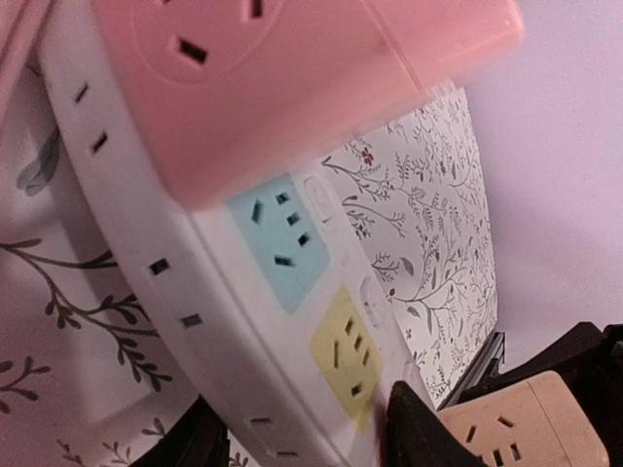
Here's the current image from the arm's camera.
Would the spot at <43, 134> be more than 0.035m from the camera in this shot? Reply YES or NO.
YES

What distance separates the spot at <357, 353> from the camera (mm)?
88mm

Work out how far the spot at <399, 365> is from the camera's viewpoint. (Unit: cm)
11.4cm

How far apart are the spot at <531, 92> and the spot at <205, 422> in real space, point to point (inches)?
29.5in

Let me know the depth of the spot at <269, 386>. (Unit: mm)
61mm

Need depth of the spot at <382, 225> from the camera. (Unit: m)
0.236m

